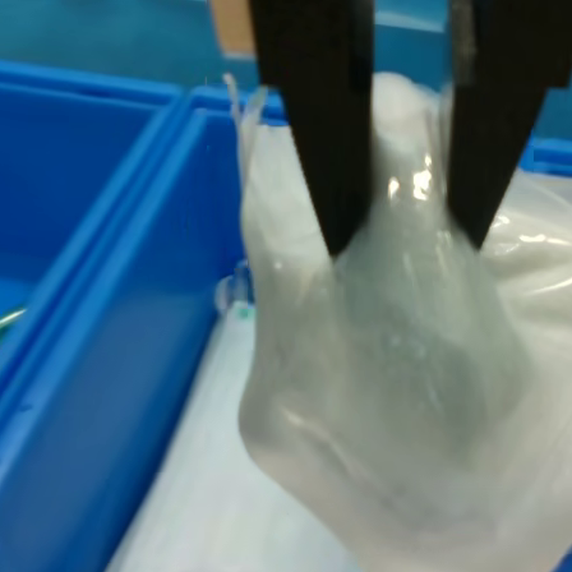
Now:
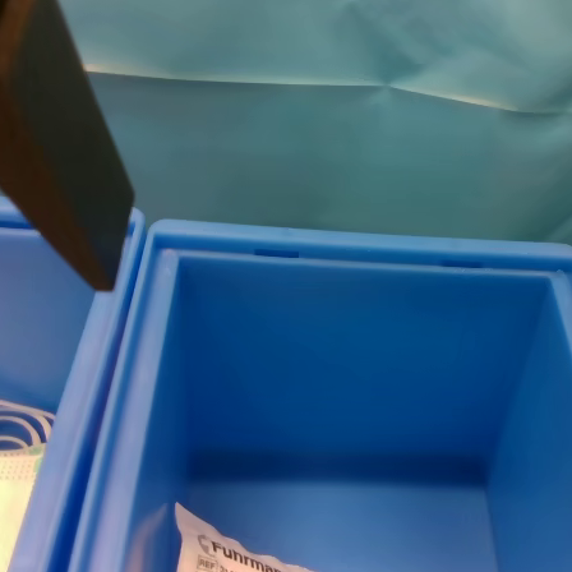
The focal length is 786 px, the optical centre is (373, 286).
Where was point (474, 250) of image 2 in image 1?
out of view
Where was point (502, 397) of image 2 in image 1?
out of view
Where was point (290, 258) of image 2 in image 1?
out of view
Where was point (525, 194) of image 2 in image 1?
out of view
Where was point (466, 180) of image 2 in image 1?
out of view
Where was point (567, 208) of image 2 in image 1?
out of view
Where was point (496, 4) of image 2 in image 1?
out of view
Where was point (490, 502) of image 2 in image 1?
out of view
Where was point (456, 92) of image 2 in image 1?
out of view
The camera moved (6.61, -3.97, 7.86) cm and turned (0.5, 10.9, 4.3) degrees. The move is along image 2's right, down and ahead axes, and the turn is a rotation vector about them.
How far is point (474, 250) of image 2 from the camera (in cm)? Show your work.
Same point in image 1: out of view, so can't triangulate
Estimated depth ≈ 26.9 cm
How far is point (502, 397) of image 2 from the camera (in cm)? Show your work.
Same point in image 1: out of view, so can't triangulate
Estimated depth ≈ 32.7 cm
